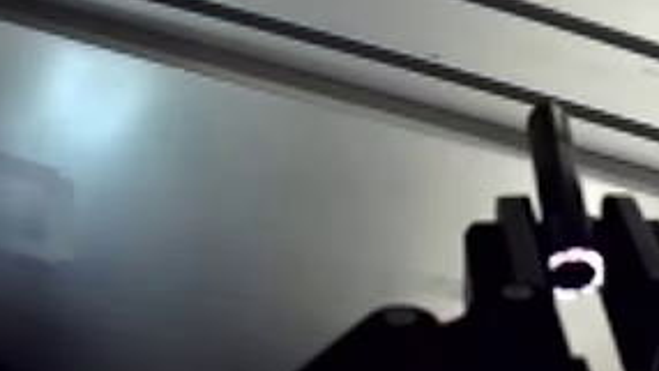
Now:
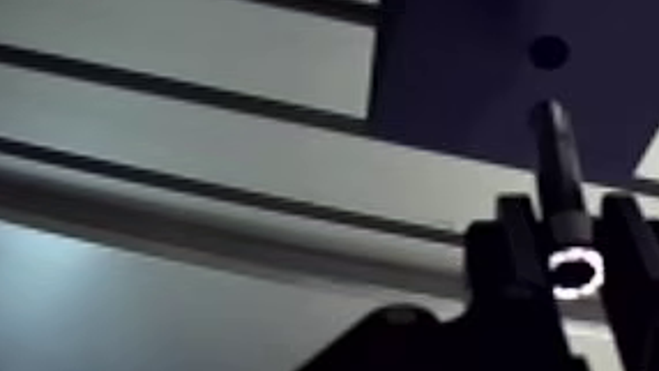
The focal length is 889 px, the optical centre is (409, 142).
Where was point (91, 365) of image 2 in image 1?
[125, 193]
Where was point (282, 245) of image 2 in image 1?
[300, 72]
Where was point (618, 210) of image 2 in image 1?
on the gripper
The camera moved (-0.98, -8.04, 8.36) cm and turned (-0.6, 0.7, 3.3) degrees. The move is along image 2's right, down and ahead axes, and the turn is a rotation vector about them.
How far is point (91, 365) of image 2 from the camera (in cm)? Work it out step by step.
In image 1: (125, 193)
Lens distortion: too large to triangulate
Depth ≈ 42.9 cm
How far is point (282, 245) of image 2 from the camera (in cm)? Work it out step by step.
In image 1: (300, 72)
Lens distortion: small
With the camera's turn undone = (300, 72) rotated by (0.6, -0.7, -3.3) degrees = (285, 69)
Shift in y = 69 − 245 = -176 px
Pixels from centre = 69 − 142 = -73 px
Depth = (focal length × move down − pixels from centre × move ahead) ÷ shift = (889 × (-8.04) − (-73) × 8.36) ÷ (-176) = (-7147.56 − (-610.28)) ÷ (-176) = -6537.28 ÷ (-176) = 37.1 cm
